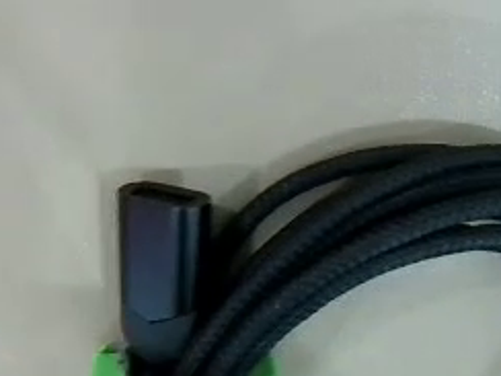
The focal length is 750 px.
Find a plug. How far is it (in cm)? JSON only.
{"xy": [155, 253], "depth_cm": 12.7}
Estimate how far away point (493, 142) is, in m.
0.140
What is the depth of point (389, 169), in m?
0.132
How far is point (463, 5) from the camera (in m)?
0.131
